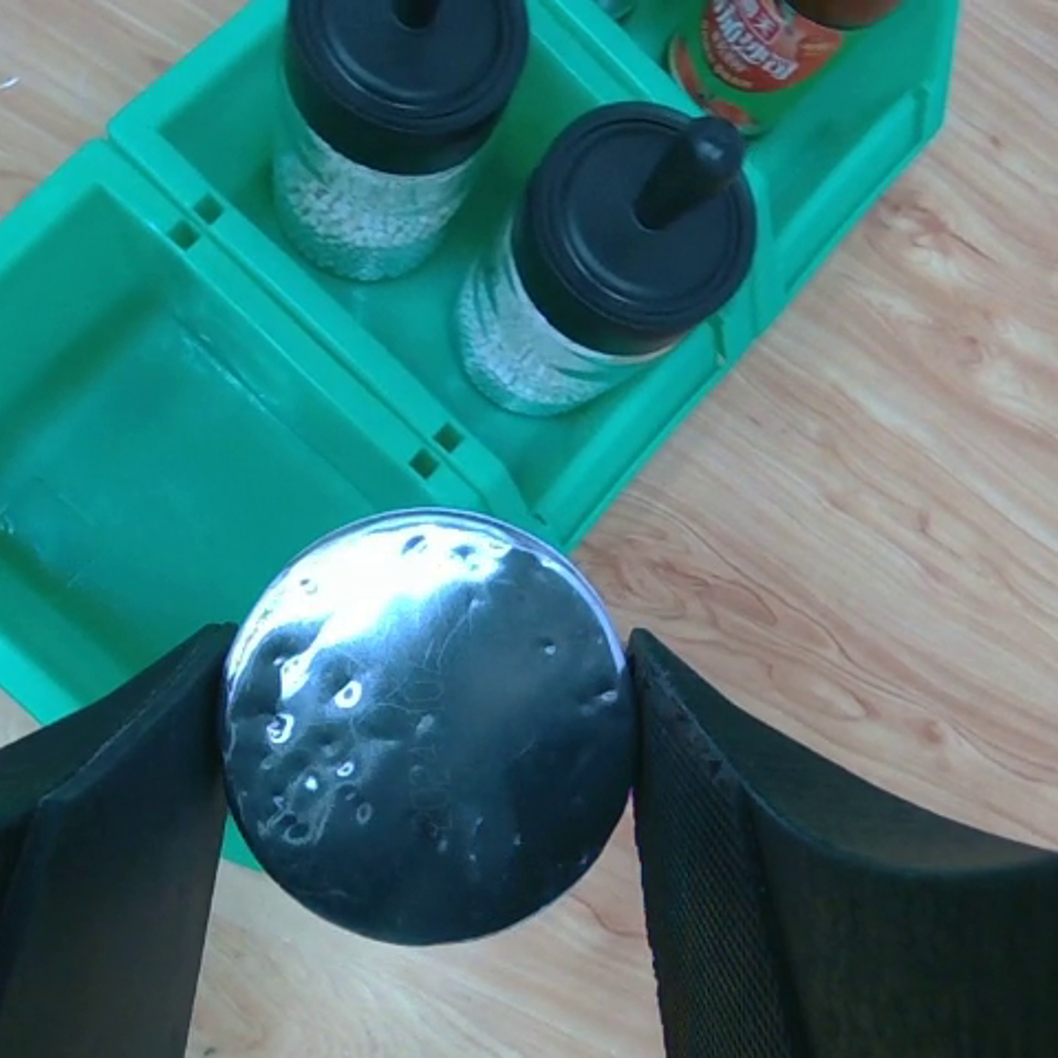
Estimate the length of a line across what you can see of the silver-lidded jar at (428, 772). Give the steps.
Real size ≈ 5.7 cm
Edge pixels: (428, 510), (428, 942)
Size in pixels = 942 − 510 = 432 px
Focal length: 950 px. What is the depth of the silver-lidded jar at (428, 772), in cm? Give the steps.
Distance from the camera = focal length × real size / size in pixels = 950 × 5.7 / 432 = 12.5 cm
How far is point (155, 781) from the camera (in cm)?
10.0
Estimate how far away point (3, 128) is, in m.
0.321
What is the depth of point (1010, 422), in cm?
39.2
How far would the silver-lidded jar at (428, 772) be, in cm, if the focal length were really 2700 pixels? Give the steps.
Distance from the camera = focal length × real size / size in pixels = 2700 × 5.7 / 432 = 35.6 cm
